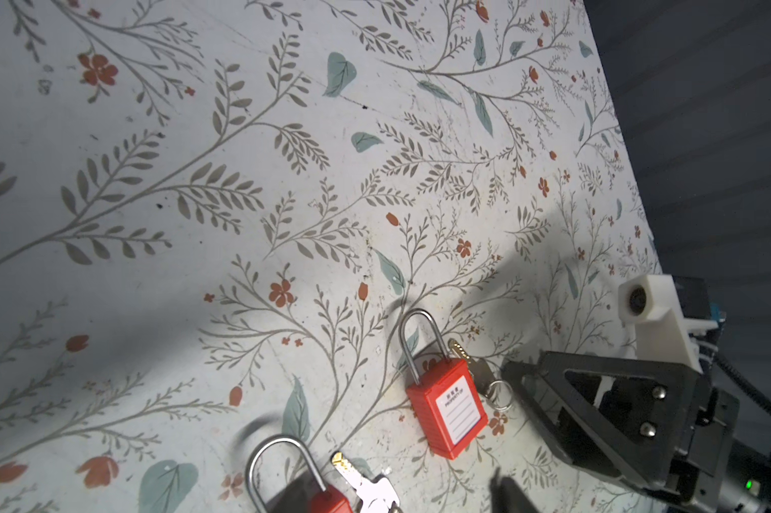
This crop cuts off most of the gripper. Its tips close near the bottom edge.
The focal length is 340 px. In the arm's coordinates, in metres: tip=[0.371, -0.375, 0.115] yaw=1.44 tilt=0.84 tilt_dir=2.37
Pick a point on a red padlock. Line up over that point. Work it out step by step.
Red padlock: pixel (442, 394)
Spot straight below the gripper: (298, 444)
Offset right in the image: about 0.084 m
Offset up in the image: about 0.018 m
Image right, in the arm's axes = (cos(yaw), sin(yaw)) = (cos(1.44), sin(1.44)) = (0.130, 0.991)
Image up, in the arm's axes = (-sin(yaw), cos(yaw)) = (-0.991, 0.130)
Move = offset right * image right + offset up * image up = 0.084 * (0.130, 0.991) + 0.018 * (-0.991, 0.130) = (-0.007, 0.086) m
New position = tip + move = (0.371, -0.375) + (-0.007, 0.086) = (0.364, -0.289) m
Length of the move = sqrt((-0.007)^2 + 0.086^2) = 0.086 m
Lined up before the move (within 0.02 m)? 0.086 >= 0.02, so no
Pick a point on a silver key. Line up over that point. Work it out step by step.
Silver key: pixel (378, 495)
Spot straight below the gripper: (298, 444)
Offset right in the image: about 0.053 m
Offset up in the image: about -0.034 m
Image right, in the arm's axes = (cos(yaw), sin(yaw)) = (cos(1.44), sin(1.44)) = (0.130, 0.991)
Image up, in the arm's axes = (-sin(yaw), cos(yaw)) = (-0.991, 0.130)
Move = offset right * image right + offset up * image up = 0.053 * (0.130, 0.991) + (-0.034) * (-0.991, 0.130) = (0.041, 0.048) m
New position = tip + move = (0.371, -0.375) + (0.041, 0.048) = (0.412, -0.327) m
Length of the move = sqrt(0.041^2 + 0.048^2) = 0.063 m
Lined up before the move (within 0.02 m)? 0.063 >= 0.02, so no
